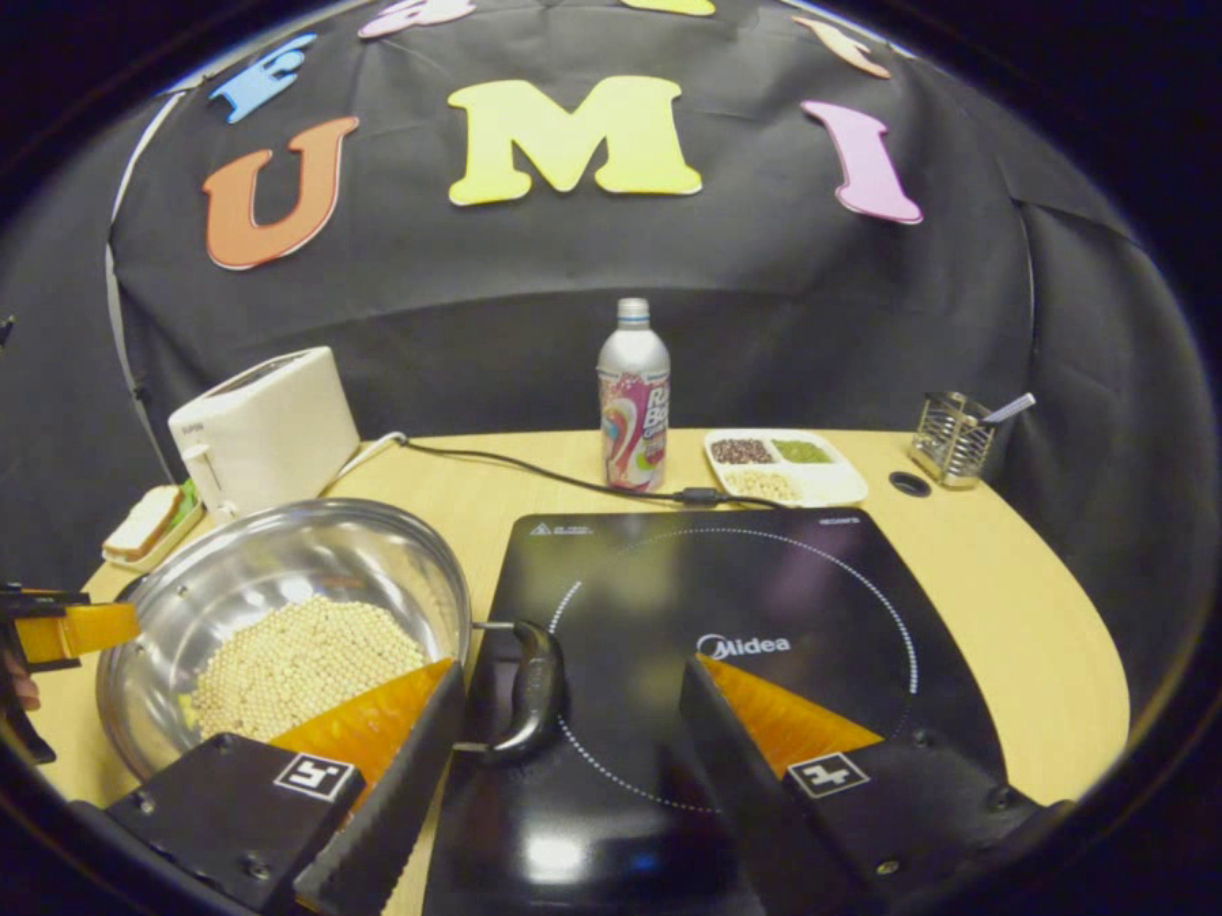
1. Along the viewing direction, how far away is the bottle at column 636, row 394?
35.2 centimetres from the camera.
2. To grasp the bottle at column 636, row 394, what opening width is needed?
Around 6.0 centimetres across.
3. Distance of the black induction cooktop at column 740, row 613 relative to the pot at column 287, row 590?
Approximately 31.0 centimetres.
